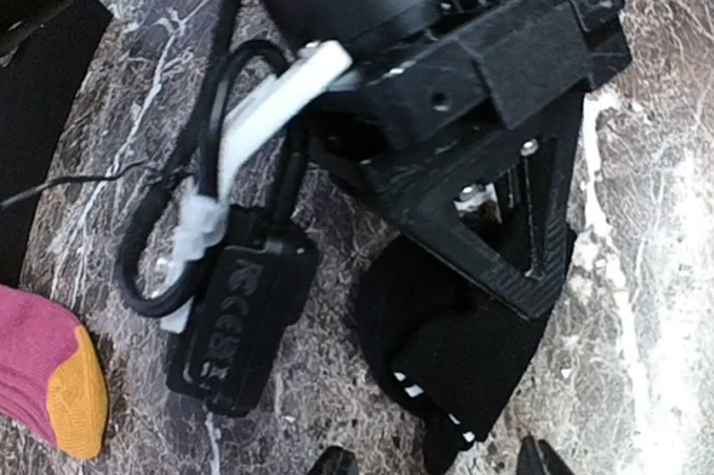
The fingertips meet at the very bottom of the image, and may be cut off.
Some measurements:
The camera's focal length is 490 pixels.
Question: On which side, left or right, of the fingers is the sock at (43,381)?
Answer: left

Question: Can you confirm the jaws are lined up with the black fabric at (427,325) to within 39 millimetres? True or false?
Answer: True

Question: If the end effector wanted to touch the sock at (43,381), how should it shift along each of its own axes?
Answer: 201 millimetres left / 72 millimetres down / 71 millimetres forward

